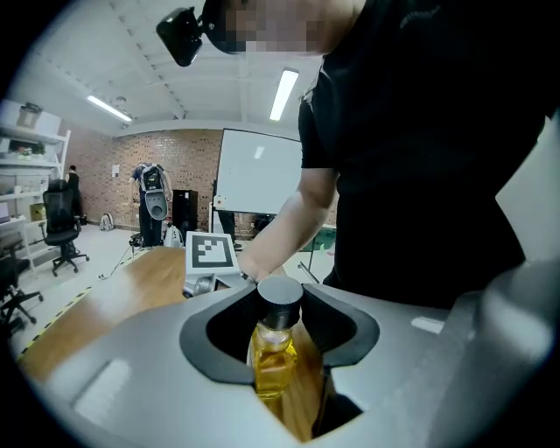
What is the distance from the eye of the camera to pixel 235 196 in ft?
4.425

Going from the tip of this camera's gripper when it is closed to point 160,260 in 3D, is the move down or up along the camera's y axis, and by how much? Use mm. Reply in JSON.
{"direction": "down", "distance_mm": 100}

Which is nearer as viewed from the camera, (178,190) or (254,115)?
(178,190)

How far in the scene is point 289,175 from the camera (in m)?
1.465

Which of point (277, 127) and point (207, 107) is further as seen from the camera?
point (277, 127)

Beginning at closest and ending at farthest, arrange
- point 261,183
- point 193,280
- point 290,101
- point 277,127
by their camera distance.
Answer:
point 193,280 < point 261,183 < point 290,101 < point 277,127

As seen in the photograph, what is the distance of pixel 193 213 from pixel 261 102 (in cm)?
272.1

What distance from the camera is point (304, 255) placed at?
251.7 cm

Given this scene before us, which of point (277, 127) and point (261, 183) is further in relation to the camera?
point (277, 127)

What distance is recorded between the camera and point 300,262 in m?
2.152

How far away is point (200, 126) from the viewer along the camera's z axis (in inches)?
96.64

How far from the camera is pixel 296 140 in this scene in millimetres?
1412

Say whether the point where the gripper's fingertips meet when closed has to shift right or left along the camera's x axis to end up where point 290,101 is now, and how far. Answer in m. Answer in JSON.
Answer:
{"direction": "right", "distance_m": 0.205}

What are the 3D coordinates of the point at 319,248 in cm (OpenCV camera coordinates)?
(82.7, 56.3, 265.6)

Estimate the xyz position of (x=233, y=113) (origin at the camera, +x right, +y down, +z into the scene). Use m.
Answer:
(-1.122, -2.611, 2.544)

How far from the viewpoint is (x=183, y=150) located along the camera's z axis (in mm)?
2440

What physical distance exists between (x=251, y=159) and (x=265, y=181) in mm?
285

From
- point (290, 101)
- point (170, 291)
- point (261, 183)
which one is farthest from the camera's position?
point (290, 101)

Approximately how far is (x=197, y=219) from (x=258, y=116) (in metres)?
2.821

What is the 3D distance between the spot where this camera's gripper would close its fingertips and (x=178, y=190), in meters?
2.943

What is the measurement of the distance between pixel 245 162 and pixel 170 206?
7.197 ft

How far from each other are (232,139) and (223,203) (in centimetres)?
71.0

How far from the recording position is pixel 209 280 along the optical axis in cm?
13.7

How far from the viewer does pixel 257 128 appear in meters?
2.834

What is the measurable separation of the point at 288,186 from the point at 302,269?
123.3 cm

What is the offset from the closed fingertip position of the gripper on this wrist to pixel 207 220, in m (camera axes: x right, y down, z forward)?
(-1.677, -0.097, 2.726)

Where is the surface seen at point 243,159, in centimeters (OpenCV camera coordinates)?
(-39.1, -67.2, 132.0)
